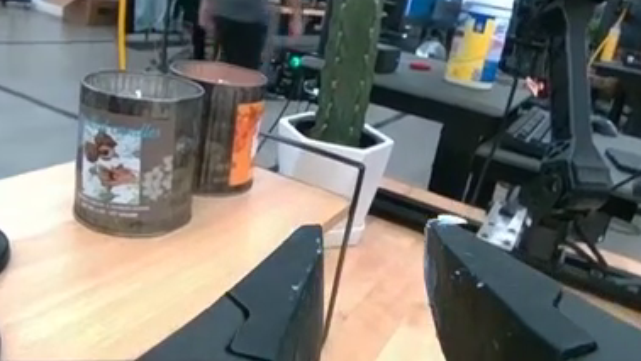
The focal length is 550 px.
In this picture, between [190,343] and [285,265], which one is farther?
[285,265]

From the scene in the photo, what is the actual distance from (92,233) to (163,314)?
9.1 centimetres

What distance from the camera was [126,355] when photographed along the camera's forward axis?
248mm

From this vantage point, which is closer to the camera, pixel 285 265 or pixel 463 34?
pixel 285 265

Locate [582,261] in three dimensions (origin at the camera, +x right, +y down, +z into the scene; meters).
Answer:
(0.363, 0.112, 0.765)

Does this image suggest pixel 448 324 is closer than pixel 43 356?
Yes

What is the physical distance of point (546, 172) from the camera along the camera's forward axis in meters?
0.722

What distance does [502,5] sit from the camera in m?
1.179

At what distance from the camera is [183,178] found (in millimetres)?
352

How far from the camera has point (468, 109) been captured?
1070 millimetres

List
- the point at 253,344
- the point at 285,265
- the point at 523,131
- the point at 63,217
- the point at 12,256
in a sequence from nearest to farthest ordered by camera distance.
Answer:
the point at 253,344
the point at 285,265
the point at 12,256
the point at 63,217
the point at 523,131

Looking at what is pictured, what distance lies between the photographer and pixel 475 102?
1.100 meters

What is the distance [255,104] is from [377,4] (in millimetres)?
295

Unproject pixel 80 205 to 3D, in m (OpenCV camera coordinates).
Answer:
(-0.149, 0.016, 0.343)

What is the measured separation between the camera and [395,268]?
0.680 m

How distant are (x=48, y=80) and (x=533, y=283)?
4.375m

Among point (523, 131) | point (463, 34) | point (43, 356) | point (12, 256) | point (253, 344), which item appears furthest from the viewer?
point (463, 34)

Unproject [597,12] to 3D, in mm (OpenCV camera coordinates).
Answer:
(368, -223, 712)

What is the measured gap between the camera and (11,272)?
286 millimetres

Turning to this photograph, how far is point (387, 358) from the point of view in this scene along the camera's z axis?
51.8 centimetres

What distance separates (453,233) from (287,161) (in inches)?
23.00

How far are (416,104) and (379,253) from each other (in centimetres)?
48.9

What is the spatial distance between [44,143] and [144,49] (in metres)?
2.107
